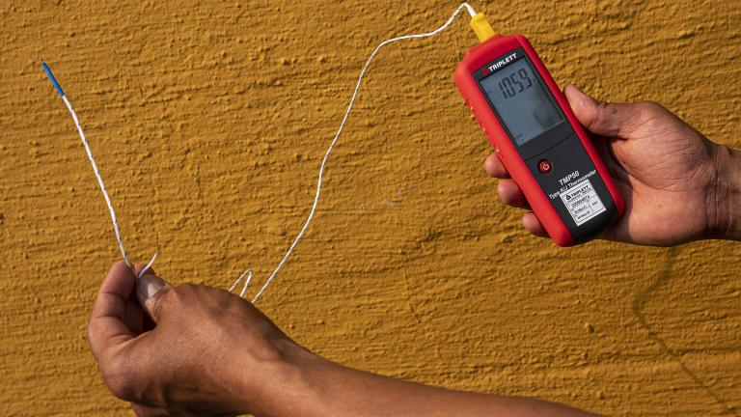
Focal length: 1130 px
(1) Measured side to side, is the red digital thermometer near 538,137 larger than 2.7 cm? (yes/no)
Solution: Yes.
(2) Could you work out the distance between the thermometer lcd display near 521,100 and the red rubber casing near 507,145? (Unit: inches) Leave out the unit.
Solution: 1.2
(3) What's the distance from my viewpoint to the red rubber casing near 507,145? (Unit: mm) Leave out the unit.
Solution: 765
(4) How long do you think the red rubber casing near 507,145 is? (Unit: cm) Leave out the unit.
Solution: 14.9
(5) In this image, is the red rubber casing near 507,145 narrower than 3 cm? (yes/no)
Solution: No.
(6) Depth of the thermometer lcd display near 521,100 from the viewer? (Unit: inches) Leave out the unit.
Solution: 30.2
